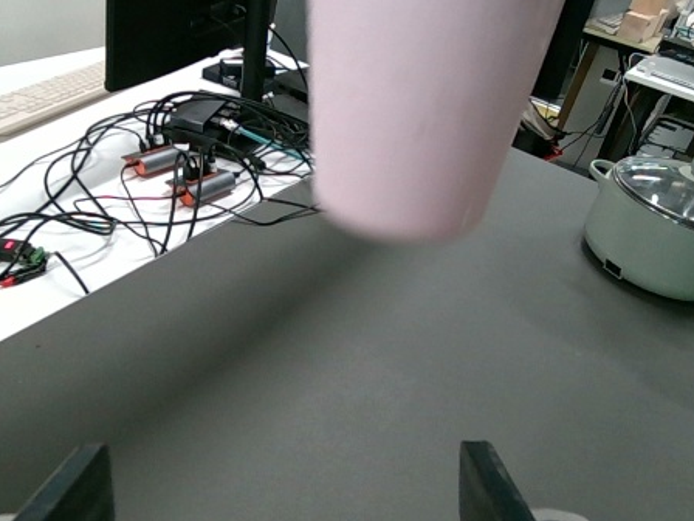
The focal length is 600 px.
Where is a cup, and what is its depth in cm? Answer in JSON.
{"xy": [432, 24], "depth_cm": 19.8}
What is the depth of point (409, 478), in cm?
58.9
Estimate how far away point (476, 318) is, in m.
0.806
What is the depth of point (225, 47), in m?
1.069
